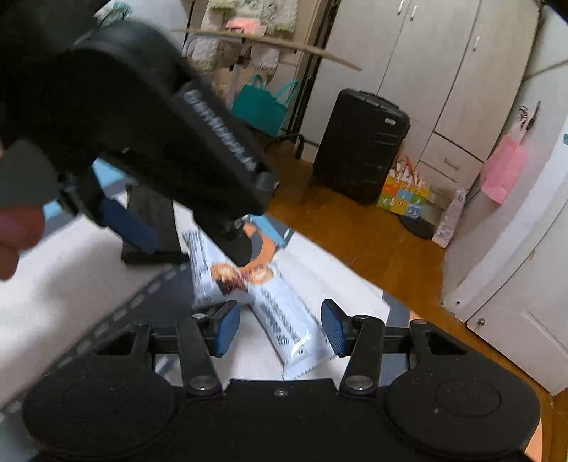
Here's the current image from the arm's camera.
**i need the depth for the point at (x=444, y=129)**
42.6 inches, roughly.

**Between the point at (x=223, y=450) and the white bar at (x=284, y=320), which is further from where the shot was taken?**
It would be the white bar at (x=284, y=320).

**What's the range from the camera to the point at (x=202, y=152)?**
2.6 inches, roughly.

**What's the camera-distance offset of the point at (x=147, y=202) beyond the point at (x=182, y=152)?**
By about 7.3 inches.

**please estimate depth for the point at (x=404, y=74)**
I'd estimate 40.2 inches.

